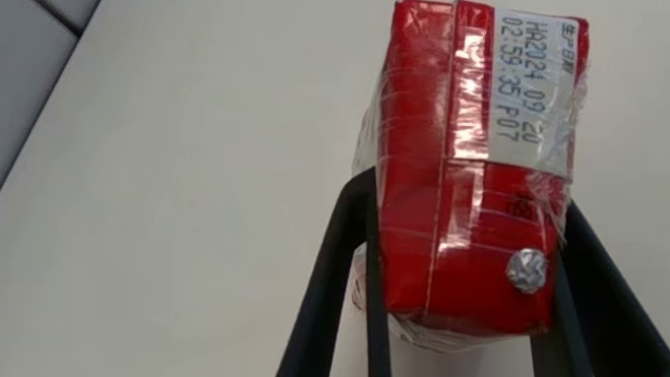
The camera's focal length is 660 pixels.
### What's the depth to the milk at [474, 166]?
0.091 m

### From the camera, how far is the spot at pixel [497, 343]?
0.167 m

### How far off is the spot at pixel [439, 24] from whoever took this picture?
0.099 m

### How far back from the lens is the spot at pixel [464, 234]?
0.089 m

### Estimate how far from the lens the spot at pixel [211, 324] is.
0.185 m

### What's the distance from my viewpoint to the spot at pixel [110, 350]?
0.190 m

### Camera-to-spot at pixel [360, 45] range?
0.198 m

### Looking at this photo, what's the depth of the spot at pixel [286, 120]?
0.197 m

